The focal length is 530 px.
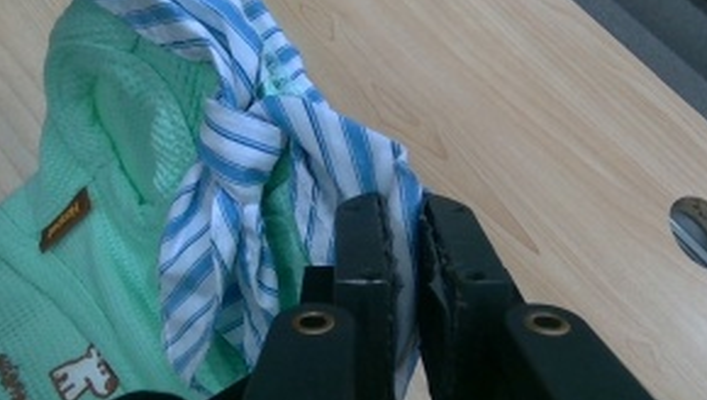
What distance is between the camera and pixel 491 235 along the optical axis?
0.921 ft

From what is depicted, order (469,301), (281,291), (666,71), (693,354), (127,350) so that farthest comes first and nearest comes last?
(666,71), (693,354), (127,350), (281,291), (469,301)

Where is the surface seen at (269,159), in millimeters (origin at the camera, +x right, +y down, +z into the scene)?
(-16, -8, 101)

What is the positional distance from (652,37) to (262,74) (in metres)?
1.464

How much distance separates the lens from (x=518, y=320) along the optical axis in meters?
0.069

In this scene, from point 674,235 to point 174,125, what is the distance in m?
0.299

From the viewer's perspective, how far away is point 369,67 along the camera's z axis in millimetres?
315

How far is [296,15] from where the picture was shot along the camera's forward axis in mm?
321

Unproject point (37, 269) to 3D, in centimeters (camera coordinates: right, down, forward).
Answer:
(-13.1, 2.9, 22.0)

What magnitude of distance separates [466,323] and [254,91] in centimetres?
6.6

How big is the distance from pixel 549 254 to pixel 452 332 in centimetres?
23.0

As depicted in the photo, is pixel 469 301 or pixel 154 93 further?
pixel 154 93

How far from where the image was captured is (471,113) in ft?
1.038

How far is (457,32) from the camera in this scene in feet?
1.135

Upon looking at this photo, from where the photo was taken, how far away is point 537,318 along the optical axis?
0.227 ft

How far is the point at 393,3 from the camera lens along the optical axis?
0.345 m

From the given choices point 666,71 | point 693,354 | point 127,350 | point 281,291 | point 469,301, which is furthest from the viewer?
point 666,71

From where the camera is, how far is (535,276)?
0.275 meters

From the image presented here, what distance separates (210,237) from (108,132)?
0.260 ft

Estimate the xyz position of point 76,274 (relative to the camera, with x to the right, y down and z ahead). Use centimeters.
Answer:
(-11.4, 3.1, 21.8)

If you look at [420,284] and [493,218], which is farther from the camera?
[493,218]

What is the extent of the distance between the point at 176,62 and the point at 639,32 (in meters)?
1.447

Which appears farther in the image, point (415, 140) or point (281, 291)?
point (415, 140)
